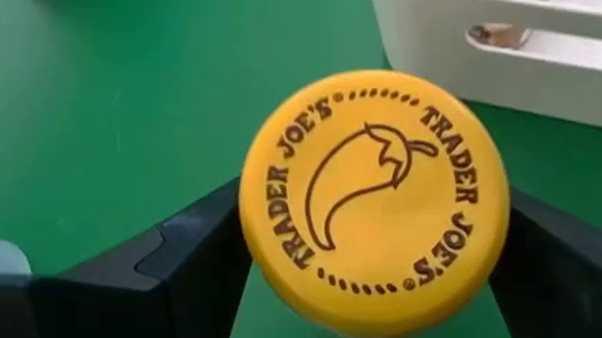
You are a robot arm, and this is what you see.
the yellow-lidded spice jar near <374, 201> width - 46mm
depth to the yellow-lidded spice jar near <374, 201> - 74mm
